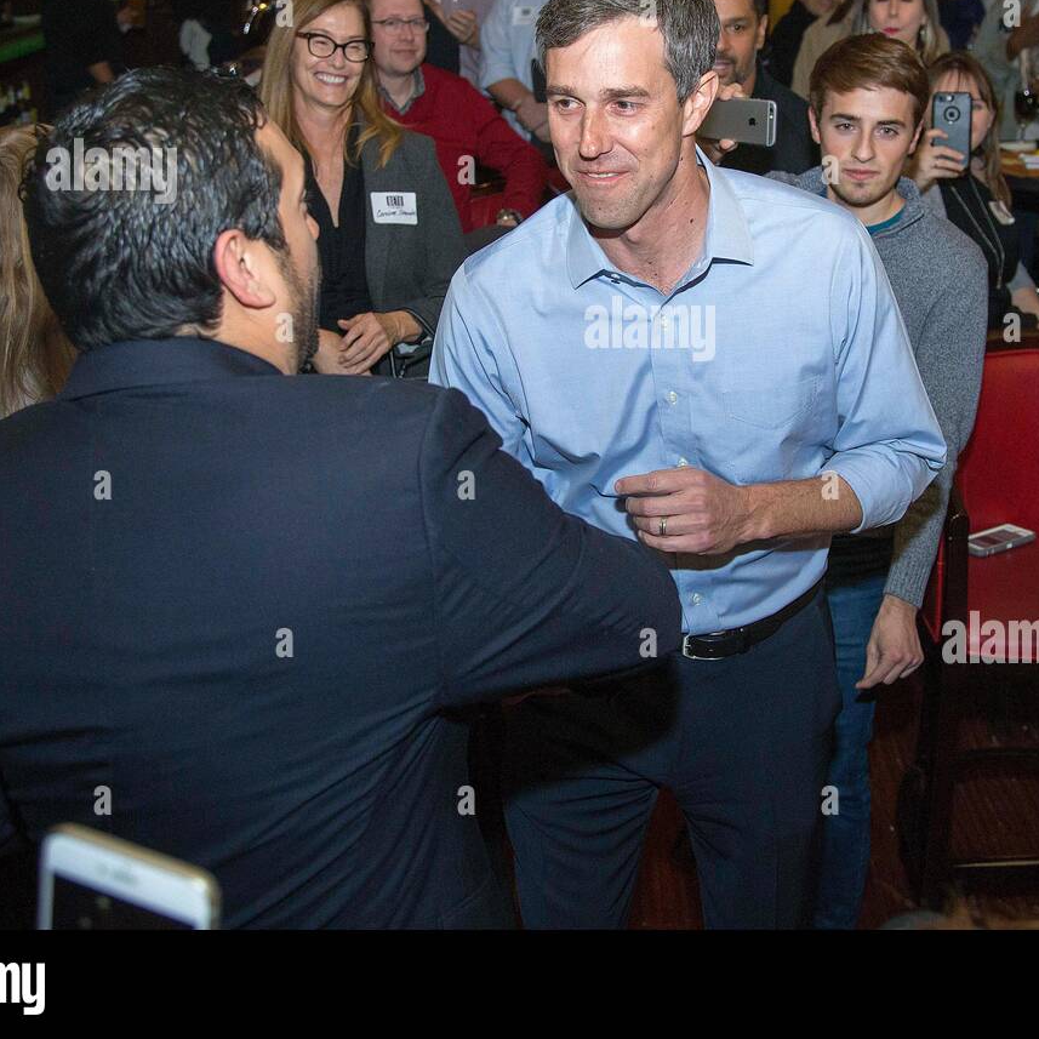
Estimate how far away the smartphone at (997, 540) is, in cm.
261.5
